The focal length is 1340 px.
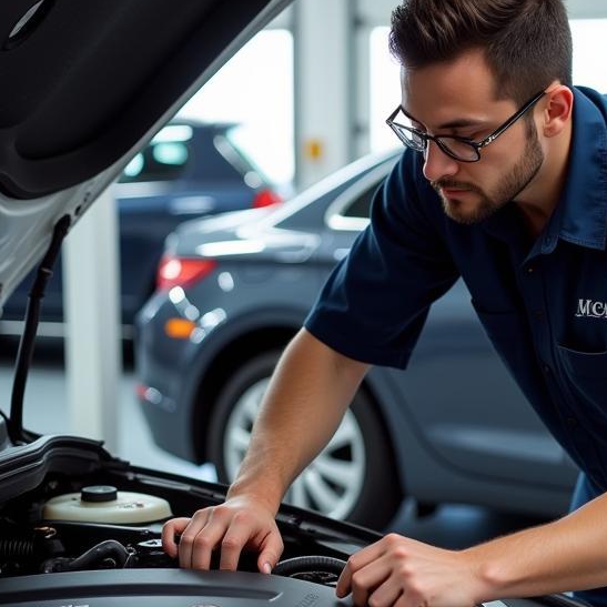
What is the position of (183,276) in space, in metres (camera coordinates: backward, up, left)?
(-4.13, 0.08, 0.37)

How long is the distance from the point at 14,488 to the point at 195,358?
7.97ft

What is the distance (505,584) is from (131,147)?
85 centimetres

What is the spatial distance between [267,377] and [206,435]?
30cm

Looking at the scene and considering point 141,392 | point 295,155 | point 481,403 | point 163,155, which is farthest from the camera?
point 295,155

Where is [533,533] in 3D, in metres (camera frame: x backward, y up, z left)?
(-1.42, -0.25, -0.25)

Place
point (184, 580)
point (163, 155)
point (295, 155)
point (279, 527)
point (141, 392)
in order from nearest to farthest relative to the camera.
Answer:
point (184, 580) < point (279, 527) < point (141, 392) < point (163, 155) < point (295, 155)

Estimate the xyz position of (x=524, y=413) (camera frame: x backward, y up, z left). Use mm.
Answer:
(-3431, -284, -571)

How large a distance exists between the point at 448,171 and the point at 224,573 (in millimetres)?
534

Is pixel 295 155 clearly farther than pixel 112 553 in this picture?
Yes

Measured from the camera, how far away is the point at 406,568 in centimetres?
134

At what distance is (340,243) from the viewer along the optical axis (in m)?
3.81

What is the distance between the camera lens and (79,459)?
1868mm

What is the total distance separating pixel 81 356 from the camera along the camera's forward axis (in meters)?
4.31

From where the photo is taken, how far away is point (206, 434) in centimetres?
406

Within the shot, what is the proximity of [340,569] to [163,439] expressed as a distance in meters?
2.54

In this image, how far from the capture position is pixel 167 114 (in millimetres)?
1857

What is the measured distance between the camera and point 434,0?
1.55 meters

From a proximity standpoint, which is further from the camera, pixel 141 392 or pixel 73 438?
pixel 141 392

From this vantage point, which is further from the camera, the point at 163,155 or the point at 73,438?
the point at 163,155

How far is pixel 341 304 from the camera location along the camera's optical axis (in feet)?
6.35

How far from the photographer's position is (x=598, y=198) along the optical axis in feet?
5.40

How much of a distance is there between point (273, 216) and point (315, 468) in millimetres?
796
